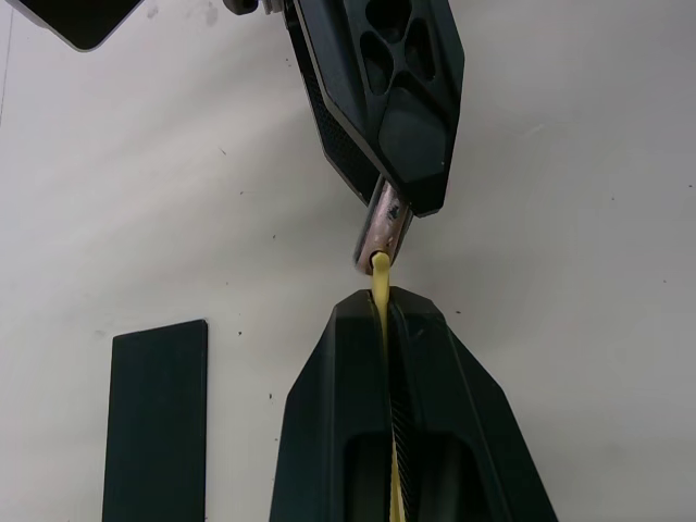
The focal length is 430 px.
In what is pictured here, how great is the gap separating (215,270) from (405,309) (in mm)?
126

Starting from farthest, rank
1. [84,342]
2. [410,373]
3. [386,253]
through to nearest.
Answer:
[84,342], [386,253], [410,373]

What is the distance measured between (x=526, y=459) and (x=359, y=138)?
0.196 ft

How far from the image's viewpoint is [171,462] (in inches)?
6.61

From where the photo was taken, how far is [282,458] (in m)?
0.060

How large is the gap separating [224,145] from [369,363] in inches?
6.68

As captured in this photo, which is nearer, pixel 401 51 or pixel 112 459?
pixel 401 51

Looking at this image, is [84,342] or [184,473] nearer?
[184,473]

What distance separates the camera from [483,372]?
70mm

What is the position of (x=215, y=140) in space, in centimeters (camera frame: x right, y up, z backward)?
(-6.4, 6.0, -21.2)

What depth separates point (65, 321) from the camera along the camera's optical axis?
0.228m

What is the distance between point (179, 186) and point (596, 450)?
0.665 feet

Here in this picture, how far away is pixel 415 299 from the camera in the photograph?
0.297 ft

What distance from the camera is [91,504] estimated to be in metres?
0.185

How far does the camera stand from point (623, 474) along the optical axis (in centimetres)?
10.6

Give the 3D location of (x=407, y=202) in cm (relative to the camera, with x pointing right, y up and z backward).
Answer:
(1.3, 1.2, -8.5)

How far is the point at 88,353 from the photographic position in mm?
212

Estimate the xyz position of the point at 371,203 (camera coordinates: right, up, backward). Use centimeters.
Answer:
(0.6, 1.3, -9.6)

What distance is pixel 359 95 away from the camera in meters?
0.076

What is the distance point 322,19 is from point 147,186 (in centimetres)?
18.3

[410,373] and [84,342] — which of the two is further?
[84,342]

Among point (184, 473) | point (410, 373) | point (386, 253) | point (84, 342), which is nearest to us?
point (410, 373)

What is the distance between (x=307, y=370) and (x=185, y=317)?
0.134 m
